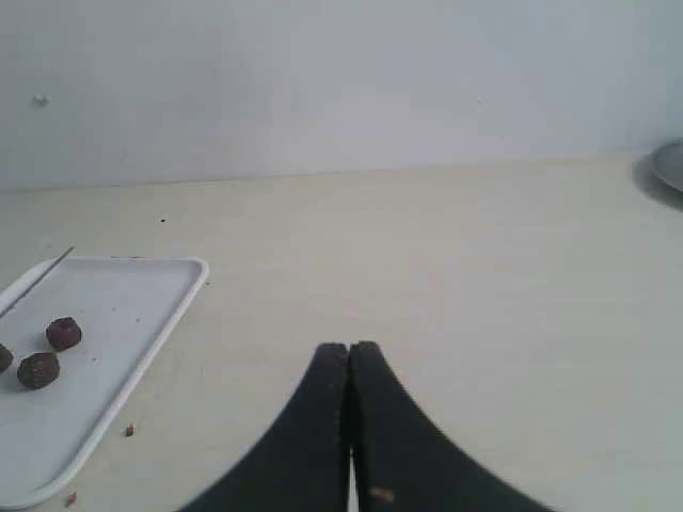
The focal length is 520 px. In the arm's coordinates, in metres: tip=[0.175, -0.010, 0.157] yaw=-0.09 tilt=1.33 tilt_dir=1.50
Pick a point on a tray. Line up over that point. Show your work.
Tray: pixel (128, 308)
Spot straight below the gripper: below the image
Offset right in the image ≈ -0.201 m
Offset up in the image ≈ 0.269 m
Image right, in the arm's axes = (cos(yaw), sin(yaw)) = (cos(-0.09), sin(-0.09)) = (0.996, -0.090)
Image up, in the arm's axes = (-sin(yaw), cos(yaw)) = (0.090, 0.996)
Move = offset right × image right + offset up × image up = -0.201 × (0.996, -0.090) + 0.269 × (0.090, 0.996) = (-0.176, 0.286) m
New position = tip + move = (0.175, -0.010) + (-0.176, 0.286) = (-0.001, 0.276) m
Distance to move = √((-0.176)² + 0.286²) = 0.336 m
Lined up before the move (within 0.02 m)? 0.336 ≥ 0.02, so no
